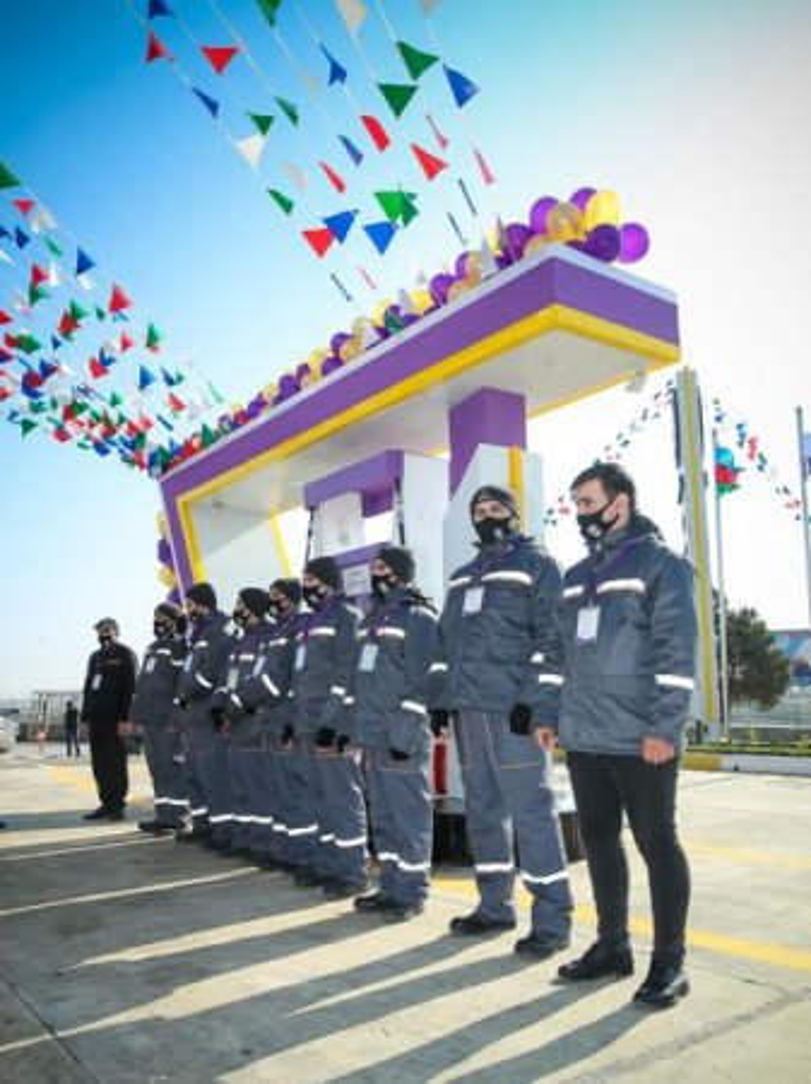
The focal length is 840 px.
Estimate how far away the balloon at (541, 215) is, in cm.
631.2
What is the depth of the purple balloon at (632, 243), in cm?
651.2
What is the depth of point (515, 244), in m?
6.35
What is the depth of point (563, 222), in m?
6.25
